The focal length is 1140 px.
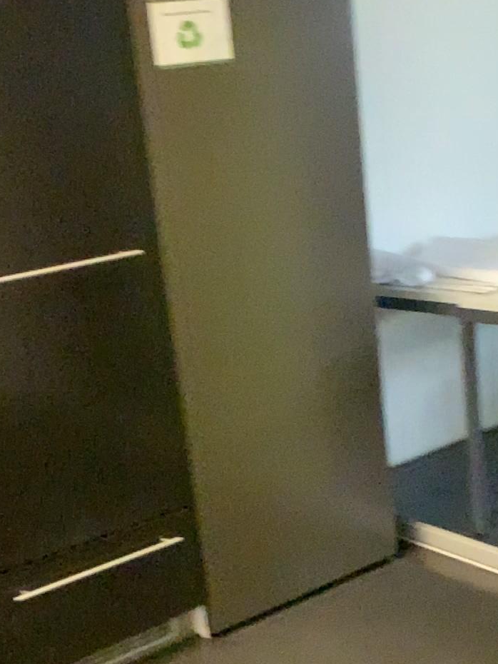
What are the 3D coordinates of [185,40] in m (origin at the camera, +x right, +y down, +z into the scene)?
(-0.15, -0.69, 2.72)

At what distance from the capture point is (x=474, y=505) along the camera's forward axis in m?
3.66

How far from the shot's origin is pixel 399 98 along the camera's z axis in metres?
4.00

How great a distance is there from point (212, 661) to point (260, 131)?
1338mm

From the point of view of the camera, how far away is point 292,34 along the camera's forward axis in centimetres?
294

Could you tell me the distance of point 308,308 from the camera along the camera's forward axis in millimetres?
3049

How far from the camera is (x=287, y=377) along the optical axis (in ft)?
9.94

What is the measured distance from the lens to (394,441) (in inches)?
160

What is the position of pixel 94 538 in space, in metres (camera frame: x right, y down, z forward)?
(-0.37, 0.50, 2.72)

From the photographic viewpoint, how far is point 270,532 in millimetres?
3054

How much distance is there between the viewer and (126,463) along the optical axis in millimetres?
2756

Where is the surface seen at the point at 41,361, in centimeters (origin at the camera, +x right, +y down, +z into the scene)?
(-47, 7, 258)

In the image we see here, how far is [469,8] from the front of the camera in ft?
13.6
